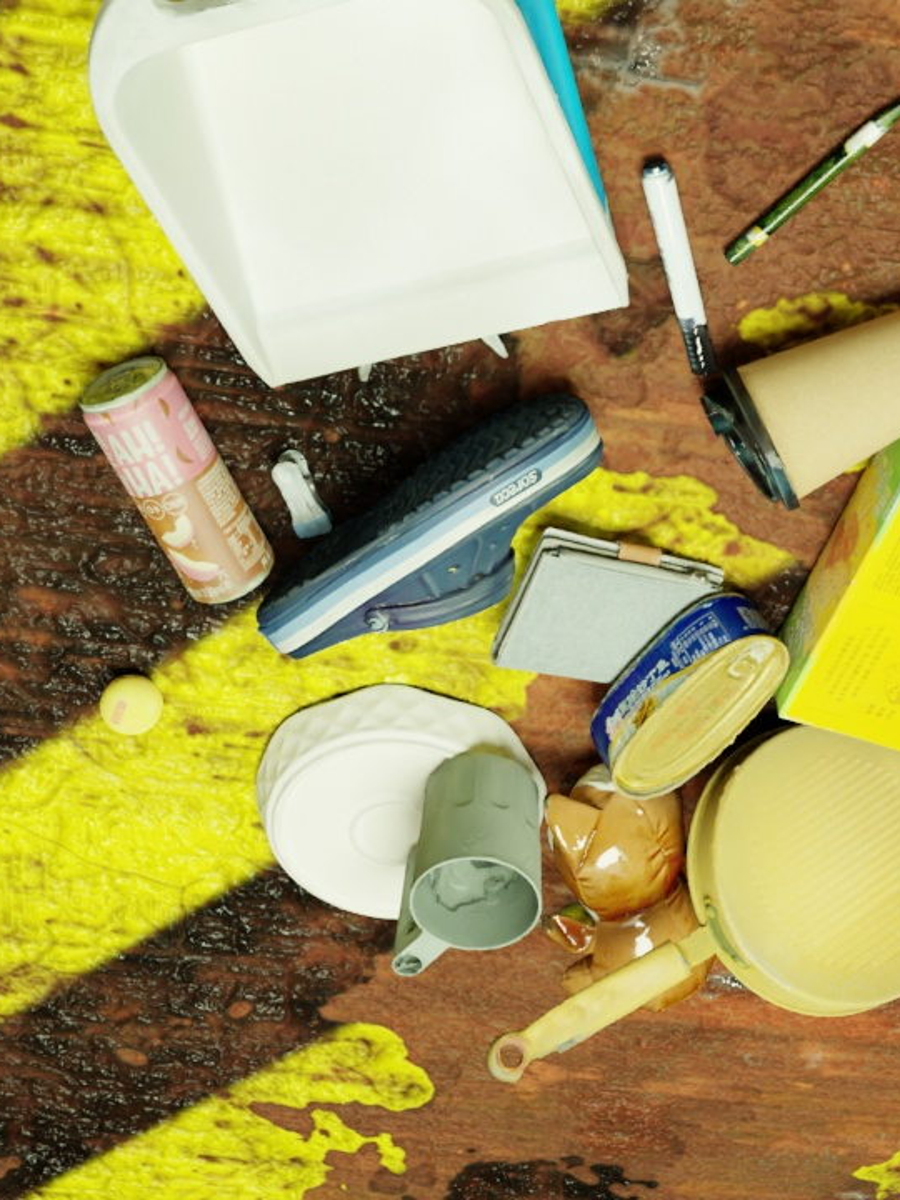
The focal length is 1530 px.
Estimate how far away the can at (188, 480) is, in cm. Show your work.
Opposite edges: (110, 367), (247, 594)
Actual size across the view ≈ 15.9 cm
Size in pixels = √((247 − 110)² + (594 − 367)²) = 265 px
Depth = focal length × actual size / size in pixels = 1530 × 15.9 / 265 = 91.8 cm
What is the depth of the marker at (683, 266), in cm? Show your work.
Opposite edges: (653, 158), (704, 377)
Actual size across the view ≈ 12.8 cm
Size in pixels = √((704 − 653)² + (377 − 158)²) = 225 px
Depth = focal length × actual size / size in pixels = 1530 × 12.8 / 225 = 87.0 cm
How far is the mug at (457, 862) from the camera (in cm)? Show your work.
Opposite edges: (453, 756), (419, 973)
Actual size across the view ≈ 14.5 cm
Size in pixels = √((453 − 419)² + (973 − 756)²) = 220 px
Depth = focal length × actual size / size in pixels = 1530 × 14.5 / 220 = 100.8 cm
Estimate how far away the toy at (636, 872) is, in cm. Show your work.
Opposite edges: (605, 767), (647, 1006)
Actual size across the view ≈ 17.2 cm
Size in pixels = √((647 − 605)² + (1006 − 767)²) = 243 px
Depth = focal length × actual size / size in pixels = 1530 × 17.2 / 243 = 108.3 cm
